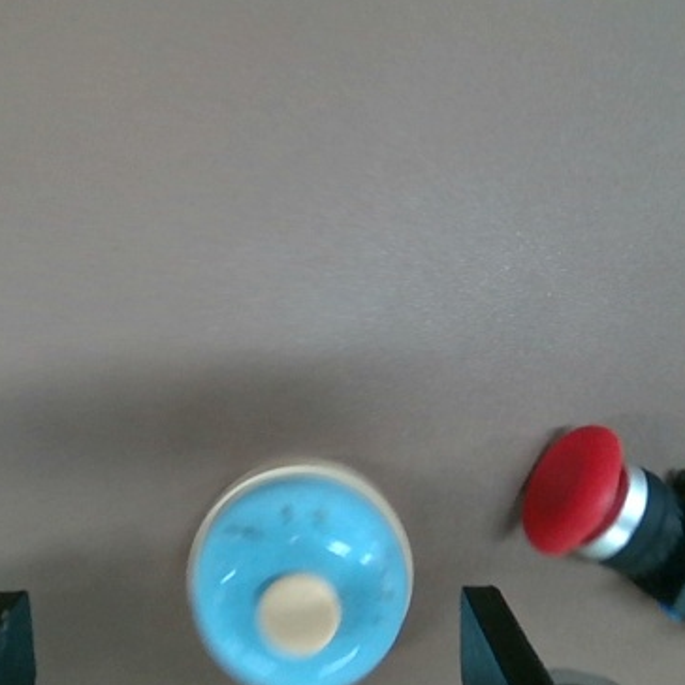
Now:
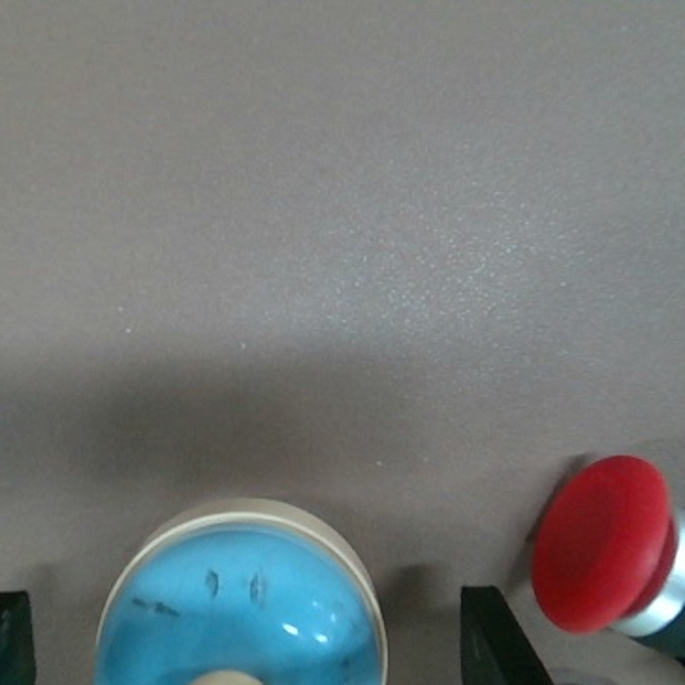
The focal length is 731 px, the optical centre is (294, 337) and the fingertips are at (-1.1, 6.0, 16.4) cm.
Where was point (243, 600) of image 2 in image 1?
[308, 527]
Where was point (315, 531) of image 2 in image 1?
[358, 481]
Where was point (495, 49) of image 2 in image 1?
[498, 111]
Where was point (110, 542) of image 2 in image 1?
[193, 493]
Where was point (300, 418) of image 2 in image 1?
[344, 397]
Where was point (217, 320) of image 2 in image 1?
[280, 321]
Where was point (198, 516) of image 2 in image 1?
[269, 469]
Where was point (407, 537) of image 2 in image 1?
[427, 488]
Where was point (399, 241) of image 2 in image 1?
[422, 260]
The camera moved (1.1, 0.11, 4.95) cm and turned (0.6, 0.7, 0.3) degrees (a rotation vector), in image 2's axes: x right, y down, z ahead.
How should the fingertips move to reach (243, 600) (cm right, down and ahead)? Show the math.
In image 1: (308, 527)
Lens distortion: small
With the camera's turn undone = (308, 527) rotated by (-0.6, -0.7, -0.3) degrees = (300, 535)
Shift in y = 535 − 600 = -65 px
Pixels from centre = 535 − 337 = 198 px
Depth = (focal length × move down − pixels from centre × move ahead) / shift = (731 × 0.11 − 198 × 4.95) / (-65) = (80.41 − 980.1) / (-65) = -899.69 / (-65) = 13.8 cm
Right of the camera = (x − centre x) × depth / focal length = (243 − 294) × 13.8 / 731 = -1.0 cm
Down from the camera = (y − centre y) × depth / focal length = (600 − 337) × 13.8 / 731 = 5.0 cm
From the fingertips = (right, down, depth) − fingertips = (-1.0, 5.0, 13.8) − (-1.1, 6.0, 16.4) = (0.1, -1.0, -2.6) cm
Between the fingers? maybe
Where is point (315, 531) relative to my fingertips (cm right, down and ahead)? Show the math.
In image 1: (358, 481)
Lens distortion: small
With the camera's turn undone = (358, 481) rotated by (-0.6, -0.7, -0.3) degrees = (350, 489)
Shift in y = 489 − 531 = -42 px
Pixels from centre = 489 − 337 = 152 px
Depth = (focal length × move down − pixels from centre × move ahead) / shift = (731 × 0.11 − 152 × 4.95) / (-42) = (80.41 − 752.4) / (-42) = -671.99 / (-42) = 16.0 cm
Right of the camera = (x − centre x) × depth / focal length = (315 − 294) × 16.0 / 731 = 0.5 cm
Down from the camera = (y − centre y) × depth / focal length = (531 − 337) × 16.0 / 731 = 4.2 cm
From the fingertips = (right, down, depth) − fingertips = (0.5, 4.2, 16.0) − (-1.1, 6.0, 16.4) = (1.6, -1.8, -0.4) cm
Between the fingers? maybe
